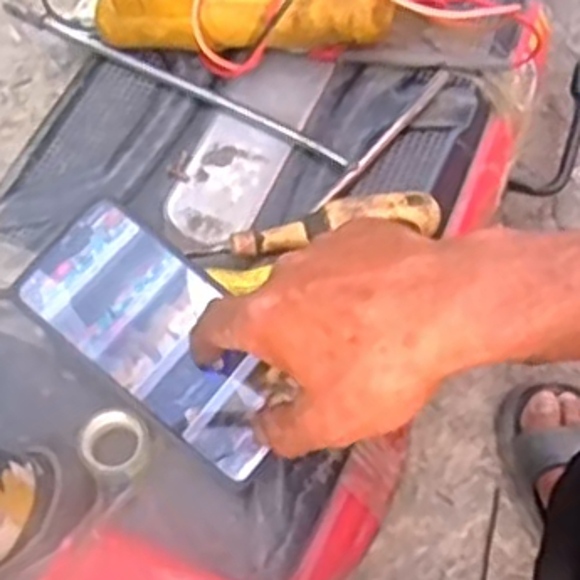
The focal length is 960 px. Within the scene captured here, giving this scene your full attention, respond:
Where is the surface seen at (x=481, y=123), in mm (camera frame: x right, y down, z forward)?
(122, -106, 609)

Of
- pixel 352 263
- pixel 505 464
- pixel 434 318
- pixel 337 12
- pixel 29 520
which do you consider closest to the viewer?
pixel 434 318

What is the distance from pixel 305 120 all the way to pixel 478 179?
0.380 feet

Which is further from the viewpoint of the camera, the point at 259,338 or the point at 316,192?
the point at 316,192

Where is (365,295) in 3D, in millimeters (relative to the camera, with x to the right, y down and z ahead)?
(30, 2, 380)

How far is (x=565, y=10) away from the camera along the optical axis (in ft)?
3.599

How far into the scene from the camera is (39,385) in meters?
0.526

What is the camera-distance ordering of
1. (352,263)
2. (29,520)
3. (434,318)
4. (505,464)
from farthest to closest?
(505,464) → (29,520) → (352,263) → (434,318)

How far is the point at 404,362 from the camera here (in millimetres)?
369

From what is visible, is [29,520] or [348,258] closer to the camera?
[348,258]

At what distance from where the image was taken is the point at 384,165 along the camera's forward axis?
590mm

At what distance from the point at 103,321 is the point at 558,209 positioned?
0.620 m

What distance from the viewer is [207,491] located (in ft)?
1.621

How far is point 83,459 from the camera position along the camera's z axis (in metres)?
0.484

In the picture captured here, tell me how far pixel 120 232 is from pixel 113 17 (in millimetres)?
169

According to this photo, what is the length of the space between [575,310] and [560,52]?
2.619 ft

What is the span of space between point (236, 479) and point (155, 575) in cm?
6.0

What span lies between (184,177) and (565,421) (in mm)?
430

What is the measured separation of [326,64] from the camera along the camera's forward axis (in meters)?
0.619

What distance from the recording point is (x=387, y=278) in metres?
0.380

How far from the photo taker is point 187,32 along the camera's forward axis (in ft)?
1.963

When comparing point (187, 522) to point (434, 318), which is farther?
point (187, 522)

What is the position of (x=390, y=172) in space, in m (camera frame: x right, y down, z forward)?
(0.062, -0.072, 0.588)
